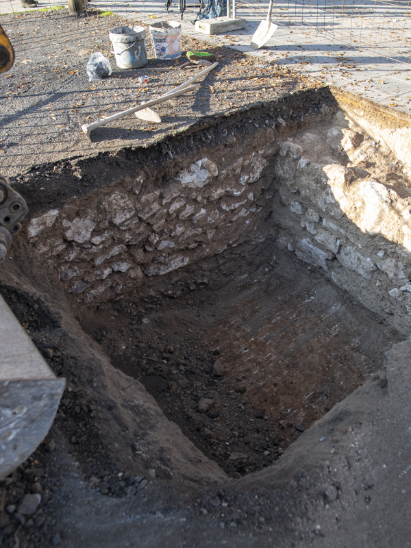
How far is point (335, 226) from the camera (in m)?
5.383
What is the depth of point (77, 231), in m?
4.438
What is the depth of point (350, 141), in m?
5.492
